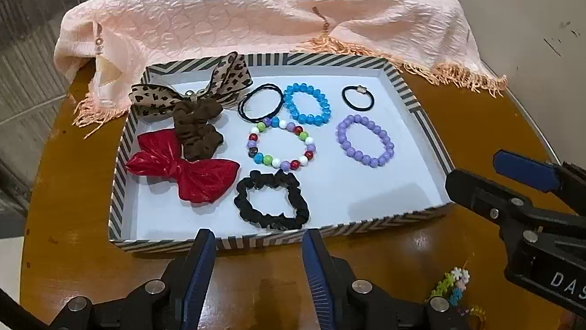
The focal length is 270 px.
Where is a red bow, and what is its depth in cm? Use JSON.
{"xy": [190, 174], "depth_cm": 23.7}
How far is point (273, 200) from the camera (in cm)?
24.4
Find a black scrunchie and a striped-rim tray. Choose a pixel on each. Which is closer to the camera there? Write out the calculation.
Black scrunchie: pixel (273, 221), depth ≈ 21.0 cm
Striped-rim tray: pixel (416, 108), depth ≈ 27.9 cm
Comparison: 21.0 < 27.9
Answer: black scrunchie
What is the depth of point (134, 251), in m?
0.202
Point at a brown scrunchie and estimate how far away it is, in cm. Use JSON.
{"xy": [197, 132], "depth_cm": 26.4}
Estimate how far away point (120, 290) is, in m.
0.195
